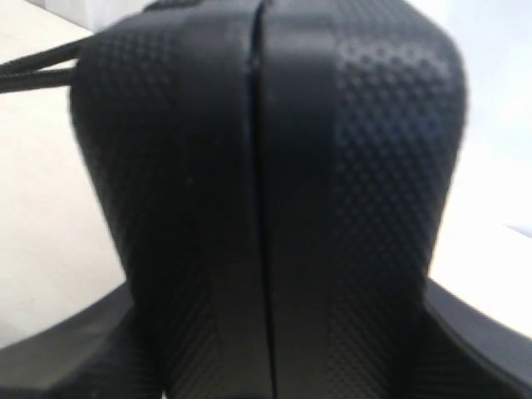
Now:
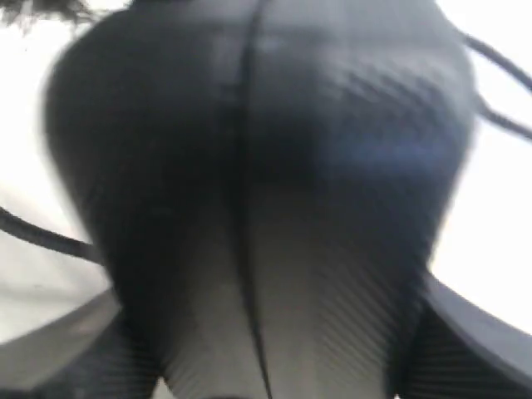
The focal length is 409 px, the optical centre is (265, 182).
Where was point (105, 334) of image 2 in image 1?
on the gripper
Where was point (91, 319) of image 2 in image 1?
on the gripper
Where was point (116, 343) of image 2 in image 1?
on the gripper
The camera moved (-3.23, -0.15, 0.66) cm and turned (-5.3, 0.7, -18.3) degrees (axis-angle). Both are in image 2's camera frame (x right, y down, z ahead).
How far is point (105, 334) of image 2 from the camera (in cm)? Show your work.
In image 1: it moves with the camera, so can't triangulate
Depth ≈ 7.4 cm
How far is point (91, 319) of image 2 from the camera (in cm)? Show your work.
In image 1: it moves with the camera, so can't triangulate
Depth ≈ 7.9 cm
